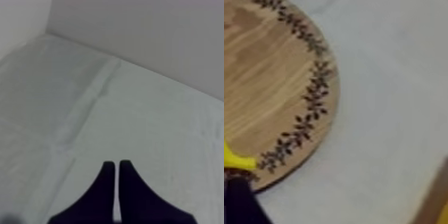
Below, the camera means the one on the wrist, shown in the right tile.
From the camera, how far is the spot at 443,67? Answer in a sentence. -> From the viewpoint of this photo, the spot at 443,67 is 52.2cm away.
what is distance of the spot at 336,88 to the camera
Answer in a sentence. -> Measured from the camera, the spot at 336,88 is 43.2cm away.
Please tell me the depth of the spot at 366,175 as seen from the camera. Answer in a sentence. -> The range from the camera to the spot at 366,175 is 39.8cm.
